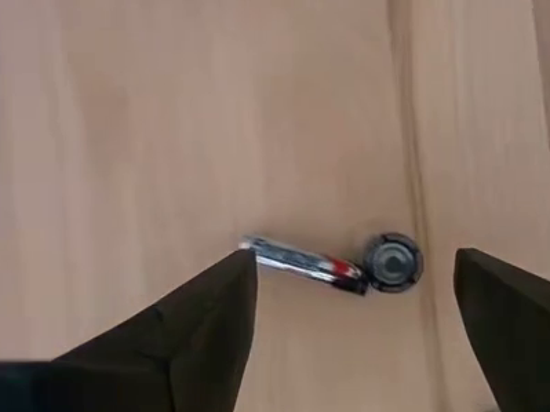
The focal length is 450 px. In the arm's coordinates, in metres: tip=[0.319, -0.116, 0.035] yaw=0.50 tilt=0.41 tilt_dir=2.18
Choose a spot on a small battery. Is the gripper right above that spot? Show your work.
Small battery: at (335, 272)
Where the gripper would land: (356, 259)
Offset right in the image: about -0.006 m
Offset up in the image: about -0.003 m
Image right, in the arm's axes = (cos(yaw), sin(yaw)) = (cos(0.50), sin(0.50)) = (0.878, 0.479)
Image up, in the arm's axes = (-sin(yaw), cos(yaw)) = (-0.479, 0.878)
Move = offset right * image right + offset up * image up = -0.006 * (0.878, 0.479) + (-0.003) * (-0.479, 0.878) = (-0.004, -0.006) m
Goal = tip + move = (0.319, -0.116) + (-0.004, -0.006) = (0.315, -0.122) m
Length of the move = sqrt((-0.004)^2 + (-0.006)^2) = 0.007 m
Lined up (within 0.02 m)? 0.007 < 0.02, so yes
